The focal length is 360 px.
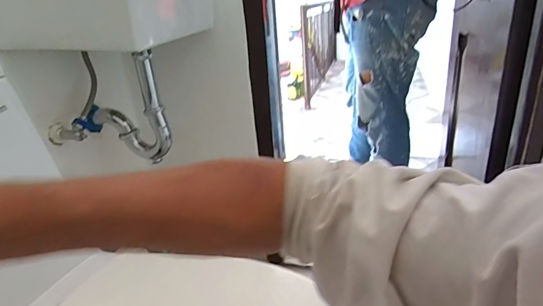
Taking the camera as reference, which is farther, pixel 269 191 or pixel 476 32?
pixel 476 32

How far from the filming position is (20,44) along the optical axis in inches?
25.64

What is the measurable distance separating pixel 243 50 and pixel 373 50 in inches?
13.62

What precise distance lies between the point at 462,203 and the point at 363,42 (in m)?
0.836

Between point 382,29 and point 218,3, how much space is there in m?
0.410

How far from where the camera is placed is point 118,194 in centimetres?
20.2

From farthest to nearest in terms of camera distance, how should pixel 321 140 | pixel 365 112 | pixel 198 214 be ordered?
1. pixel 321 140
2. pixel 365 112
3. pixel 198 214

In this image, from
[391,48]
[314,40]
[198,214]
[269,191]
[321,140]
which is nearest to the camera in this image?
[198,214]

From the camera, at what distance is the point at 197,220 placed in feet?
0.743

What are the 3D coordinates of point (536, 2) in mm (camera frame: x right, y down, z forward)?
(548, -311, 747)

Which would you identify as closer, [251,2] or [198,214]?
[198,214]

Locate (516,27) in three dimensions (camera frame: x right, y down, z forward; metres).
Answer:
(0.520, -0.267, 0.765)

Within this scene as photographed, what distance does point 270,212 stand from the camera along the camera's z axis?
9.91 inches

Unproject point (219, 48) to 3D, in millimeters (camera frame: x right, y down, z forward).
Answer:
(-125, -250, 860)

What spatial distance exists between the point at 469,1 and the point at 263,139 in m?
0.725

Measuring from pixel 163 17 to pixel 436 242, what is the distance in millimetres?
825

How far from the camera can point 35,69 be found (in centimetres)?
68.8

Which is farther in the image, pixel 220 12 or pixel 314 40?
pixel 314 40

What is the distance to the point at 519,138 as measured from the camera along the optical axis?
0.846m

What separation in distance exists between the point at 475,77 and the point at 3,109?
2.212m

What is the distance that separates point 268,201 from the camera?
0.253 metres

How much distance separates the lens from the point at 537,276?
0.142 meters

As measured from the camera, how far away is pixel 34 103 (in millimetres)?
702
